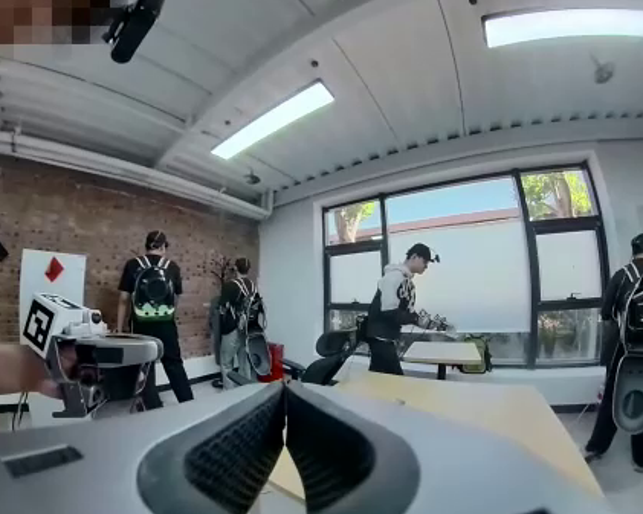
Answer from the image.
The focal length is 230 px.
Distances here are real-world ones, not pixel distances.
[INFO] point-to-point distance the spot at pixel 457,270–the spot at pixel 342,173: 1.9 m
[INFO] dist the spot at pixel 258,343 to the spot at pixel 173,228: 1.8 m
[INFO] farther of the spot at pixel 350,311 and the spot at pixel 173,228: The spot at pixel 350,311
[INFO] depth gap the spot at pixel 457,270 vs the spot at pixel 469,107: 0.8 m
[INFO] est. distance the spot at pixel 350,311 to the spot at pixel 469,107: 2.8 m
